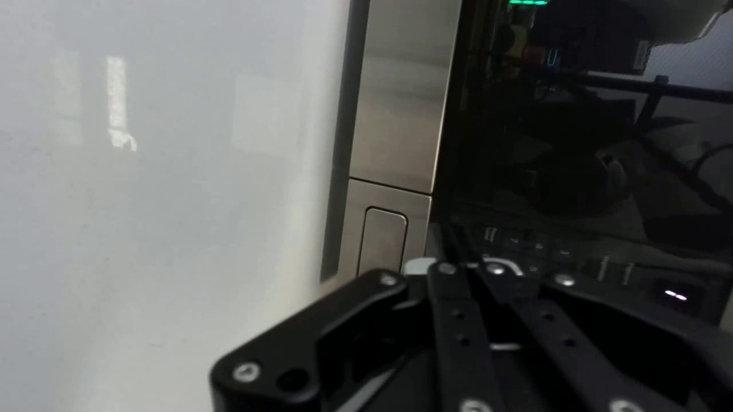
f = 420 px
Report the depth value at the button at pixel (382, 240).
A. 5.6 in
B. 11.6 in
B
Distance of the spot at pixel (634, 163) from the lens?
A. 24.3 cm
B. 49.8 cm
A
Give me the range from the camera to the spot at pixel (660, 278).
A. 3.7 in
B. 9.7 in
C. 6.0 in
B
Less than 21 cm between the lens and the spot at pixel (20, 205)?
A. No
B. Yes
B
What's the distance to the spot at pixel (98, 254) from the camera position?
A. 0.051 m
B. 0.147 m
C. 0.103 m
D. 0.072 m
B
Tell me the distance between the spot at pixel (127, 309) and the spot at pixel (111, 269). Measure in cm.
2.1 cm.
